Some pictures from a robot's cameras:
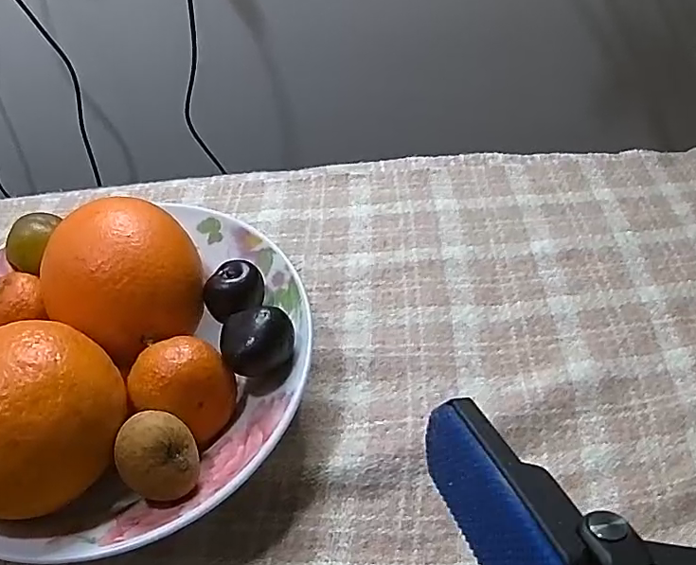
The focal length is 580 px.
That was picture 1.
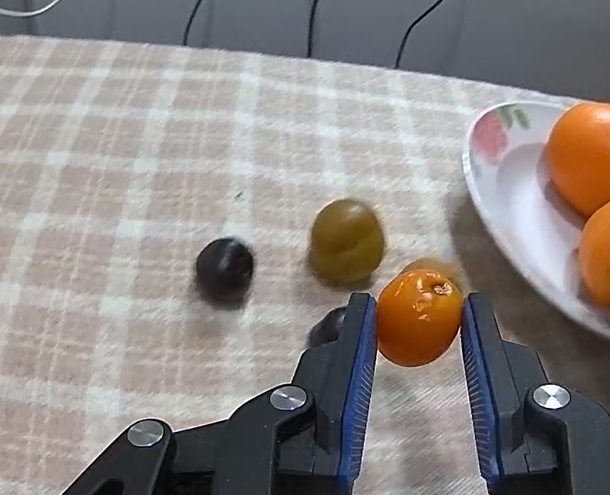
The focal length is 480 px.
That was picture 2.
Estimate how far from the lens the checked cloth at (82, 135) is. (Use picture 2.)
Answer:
~22.9 cm
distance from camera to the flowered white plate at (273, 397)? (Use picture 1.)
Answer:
~19.1 cm
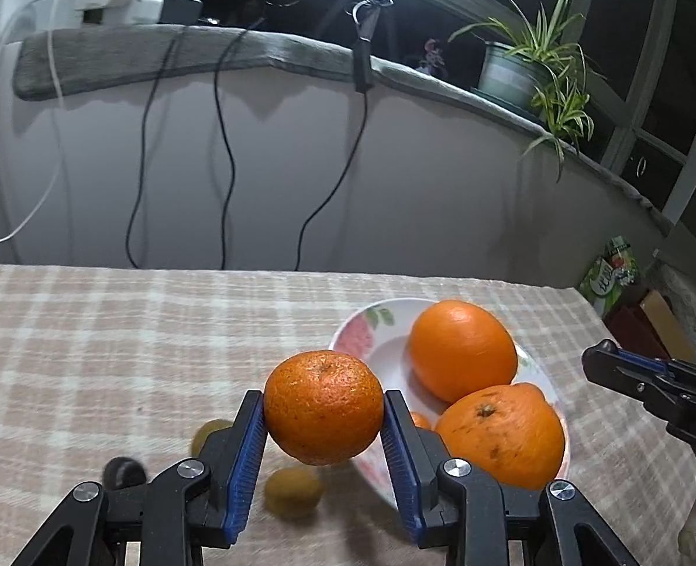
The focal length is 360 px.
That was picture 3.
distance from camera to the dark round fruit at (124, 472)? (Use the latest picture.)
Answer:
~12.3 cm
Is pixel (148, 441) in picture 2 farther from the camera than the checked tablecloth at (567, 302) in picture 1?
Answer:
no
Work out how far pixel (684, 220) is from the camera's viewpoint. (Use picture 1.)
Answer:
~28.8 cm
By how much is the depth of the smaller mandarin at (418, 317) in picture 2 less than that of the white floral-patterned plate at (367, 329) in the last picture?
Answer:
12.2 cm
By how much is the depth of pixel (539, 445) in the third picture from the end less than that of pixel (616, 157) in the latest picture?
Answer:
133.8 cm
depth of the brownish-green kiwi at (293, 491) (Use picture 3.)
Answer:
~14.5 cm
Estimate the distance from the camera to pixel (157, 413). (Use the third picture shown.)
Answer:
~17.1 cm
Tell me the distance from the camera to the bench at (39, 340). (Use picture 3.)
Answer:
~17.2 cm
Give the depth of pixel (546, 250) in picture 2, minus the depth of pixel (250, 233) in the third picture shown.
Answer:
-25.7 cm
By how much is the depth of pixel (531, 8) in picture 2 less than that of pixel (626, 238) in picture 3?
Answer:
31.2 cm
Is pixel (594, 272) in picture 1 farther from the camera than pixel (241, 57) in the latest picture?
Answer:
no
